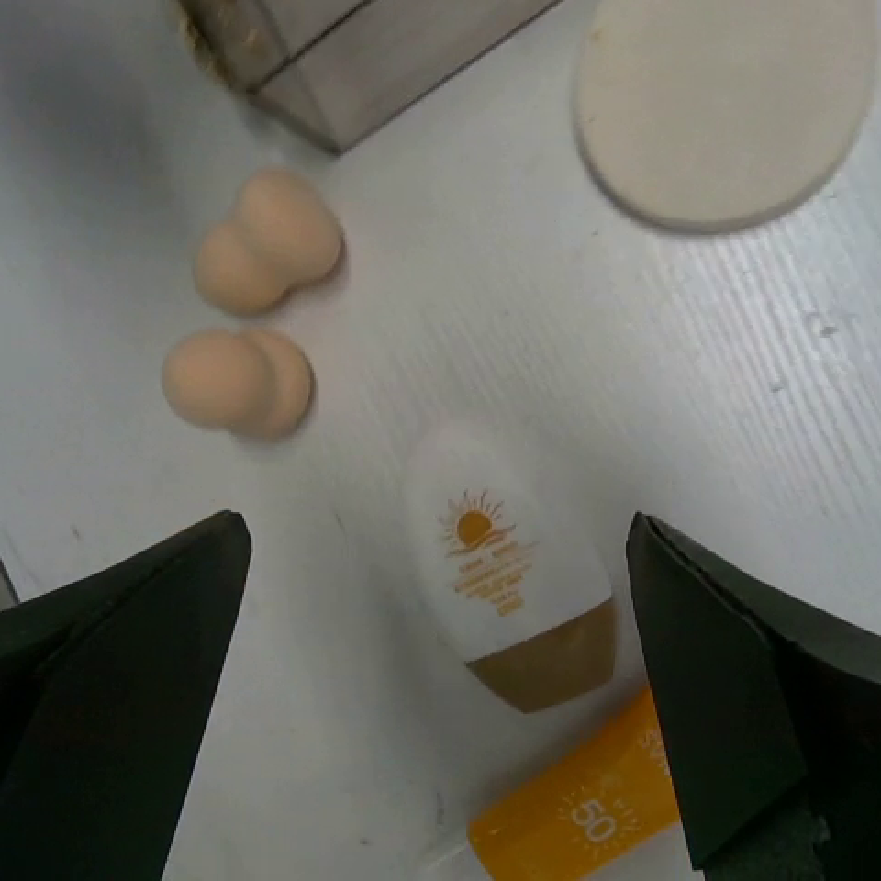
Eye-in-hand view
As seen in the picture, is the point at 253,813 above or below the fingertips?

In the picture, the point at 253,813 is below the fingertips.

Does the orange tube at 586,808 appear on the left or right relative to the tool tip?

The answer is right.

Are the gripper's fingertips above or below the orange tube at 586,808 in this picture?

The gripper's fingertips appear above the orange tube at 586,808 in the picture.

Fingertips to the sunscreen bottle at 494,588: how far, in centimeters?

Something like 8.5 cm.

